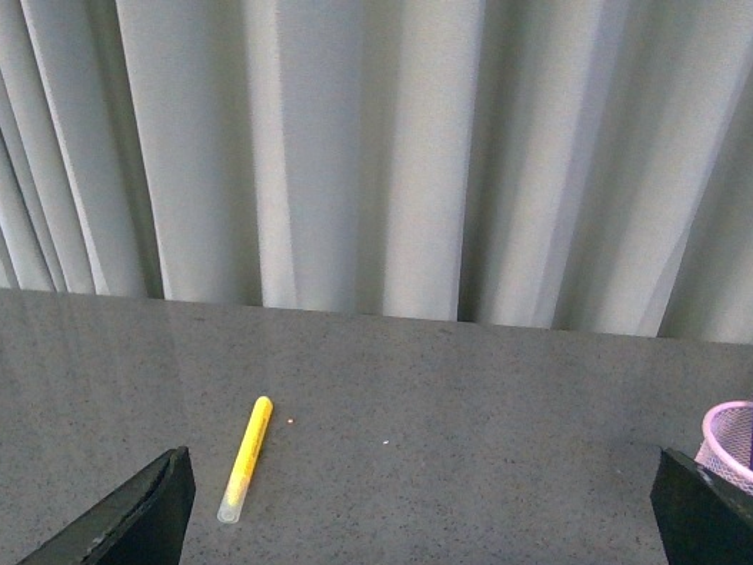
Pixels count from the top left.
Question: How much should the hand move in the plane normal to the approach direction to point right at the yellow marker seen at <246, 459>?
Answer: Left 101 mm, then down 223 mm.

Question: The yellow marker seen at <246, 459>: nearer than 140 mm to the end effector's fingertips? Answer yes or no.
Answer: No.

